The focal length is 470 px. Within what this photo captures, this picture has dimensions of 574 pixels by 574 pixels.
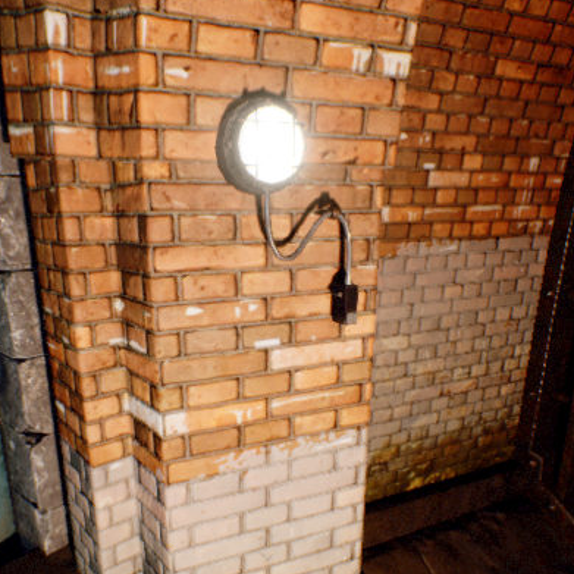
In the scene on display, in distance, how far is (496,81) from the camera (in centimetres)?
275

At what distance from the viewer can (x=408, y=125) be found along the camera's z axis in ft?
8.44

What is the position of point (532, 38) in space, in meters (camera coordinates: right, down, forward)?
(1.26, -1.27, 2.75)

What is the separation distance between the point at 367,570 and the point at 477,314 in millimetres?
1729

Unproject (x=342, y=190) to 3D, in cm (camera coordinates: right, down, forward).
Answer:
(19, -33, 171)

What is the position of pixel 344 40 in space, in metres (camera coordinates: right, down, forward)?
(0.16, -0.74, 1.55)

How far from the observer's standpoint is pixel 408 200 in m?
2.69

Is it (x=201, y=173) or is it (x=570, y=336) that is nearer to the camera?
(x=201, y=173)

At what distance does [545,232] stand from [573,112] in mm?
706

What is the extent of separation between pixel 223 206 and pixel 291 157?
0.26 m

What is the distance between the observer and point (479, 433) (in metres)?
3.34

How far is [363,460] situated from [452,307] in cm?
141

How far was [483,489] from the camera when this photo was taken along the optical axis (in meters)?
3.29

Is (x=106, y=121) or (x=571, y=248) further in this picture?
(x=571, y=248)

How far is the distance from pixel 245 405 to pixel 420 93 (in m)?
1.83

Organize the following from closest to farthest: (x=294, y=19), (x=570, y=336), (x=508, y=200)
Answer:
(x=294, y=19) → (x=508, y=200) → (x=570, y=336)

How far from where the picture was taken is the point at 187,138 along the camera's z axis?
141 centimetres

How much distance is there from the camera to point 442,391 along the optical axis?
10.2ft

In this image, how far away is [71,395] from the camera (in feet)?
5.69

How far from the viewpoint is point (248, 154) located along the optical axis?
1.38m

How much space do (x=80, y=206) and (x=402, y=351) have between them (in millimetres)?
2027

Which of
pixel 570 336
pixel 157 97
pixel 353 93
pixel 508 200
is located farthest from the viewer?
pixel 570 336
